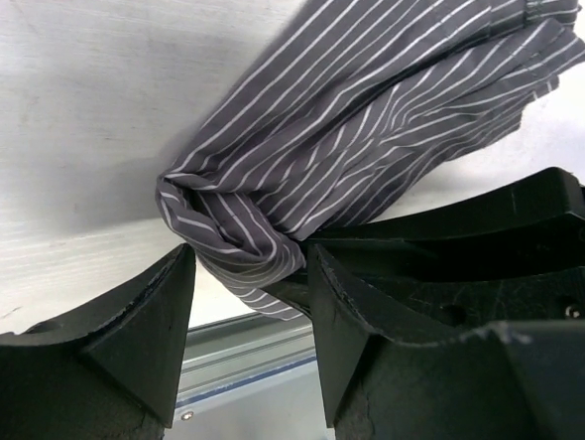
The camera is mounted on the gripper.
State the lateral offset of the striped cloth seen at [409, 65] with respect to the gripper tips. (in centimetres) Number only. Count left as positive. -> -6.0
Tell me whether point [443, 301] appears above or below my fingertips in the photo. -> below
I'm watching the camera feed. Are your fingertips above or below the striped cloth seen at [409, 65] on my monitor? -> below
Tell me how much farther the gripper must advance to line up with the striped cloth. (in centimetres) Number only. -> 5.7
